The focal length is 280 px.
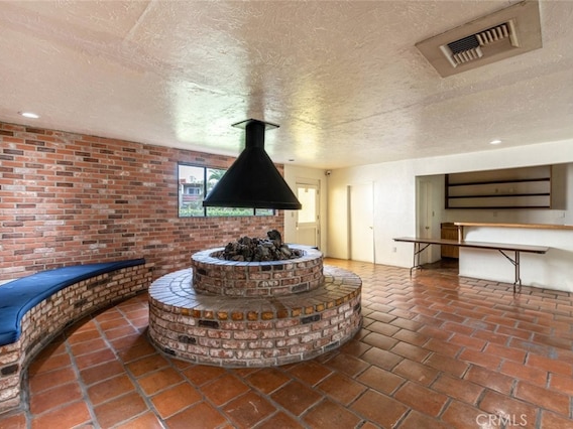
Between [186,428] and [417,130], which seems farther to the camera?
[417,130]

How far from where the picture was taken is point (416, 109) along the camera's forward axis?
9.06ft

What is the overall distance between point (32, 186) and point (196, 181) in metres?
2.14

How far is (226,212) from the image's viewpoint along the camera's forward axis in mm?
5175

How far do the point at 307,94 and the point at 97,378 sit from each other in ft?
9.03

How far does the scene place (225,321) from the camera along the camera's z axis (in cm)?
220

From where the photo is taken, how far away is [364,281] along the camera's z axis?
15.5ft

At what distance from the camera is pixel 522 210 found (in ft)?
19.4

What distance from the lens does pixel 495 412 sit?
167 cm

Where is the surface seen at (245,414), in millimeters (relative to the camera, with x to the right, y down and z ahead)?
(-247, 1210, 1668)

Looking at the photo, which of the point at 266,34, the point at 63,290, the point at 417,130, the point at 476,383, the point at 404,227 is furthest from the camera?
the point at 404,227

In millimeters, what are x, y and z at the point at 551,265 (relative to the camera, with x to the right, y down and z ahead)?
(4038, 778, 4265)

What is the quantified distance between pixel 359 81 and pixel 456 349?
2398 mm

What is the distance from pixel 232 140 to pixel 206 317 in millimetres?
2576

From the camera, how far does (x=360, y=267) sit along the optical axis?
5.94 metres

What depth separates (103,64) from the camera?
6.13 ft

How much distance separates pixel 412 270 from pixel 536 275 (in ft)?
5.97

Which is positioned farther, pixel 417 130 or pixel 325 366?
pixel 417 130

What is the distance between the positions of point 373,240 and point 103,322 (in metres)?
5.30

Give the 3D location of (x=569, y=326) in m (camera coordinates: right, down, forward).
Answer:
(2.91, 1.16, 2.88)

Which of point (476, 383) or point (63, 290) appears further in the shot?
point (63, 290)

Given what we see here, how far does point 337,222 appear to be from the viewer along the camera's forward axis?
706 cm

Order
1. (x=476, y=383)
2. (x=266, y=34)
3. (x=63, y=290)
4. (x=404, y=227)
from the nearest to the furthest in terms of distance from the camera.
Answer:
(x=266, y=34) → (x=476, y=383) → (x=63, y=290) → (x=404, y=227)
